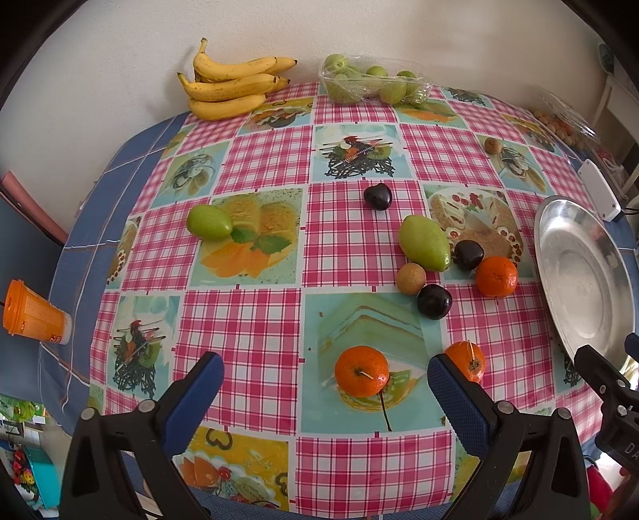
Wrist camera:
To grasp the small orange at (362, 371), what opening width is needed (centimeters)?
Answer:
3.7
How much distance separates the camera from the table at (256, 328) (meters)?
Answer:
0.201
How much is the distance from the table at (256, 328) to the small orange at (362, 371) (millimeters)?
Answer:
98
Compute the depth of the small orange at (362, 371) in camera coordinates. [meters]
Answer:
0.151
